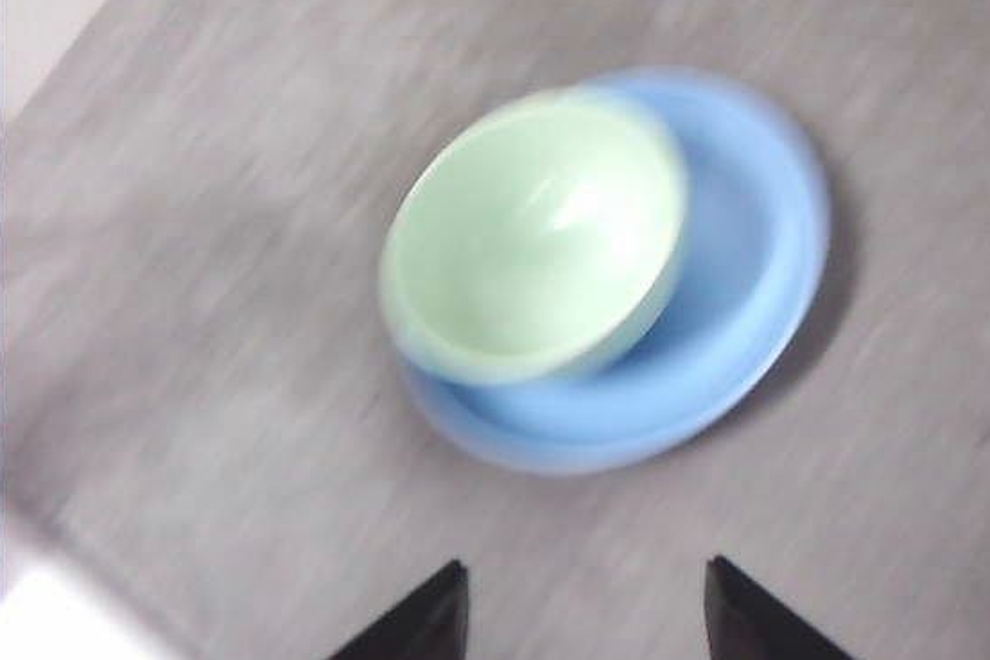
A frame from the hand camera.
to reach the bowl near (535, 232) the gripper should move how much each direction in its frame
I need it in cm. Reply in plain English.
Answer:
To bring the fingertips to the bowl near (535, 232), the gripper must move 2.4 centimeters to the left, 0.1 centimeters up and 29.9 centimeters forward.
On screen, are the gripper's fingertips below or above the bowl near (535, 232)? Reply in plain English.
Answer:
The gripper's fingertips appear below the bowl near (535, 232) in the camera image.
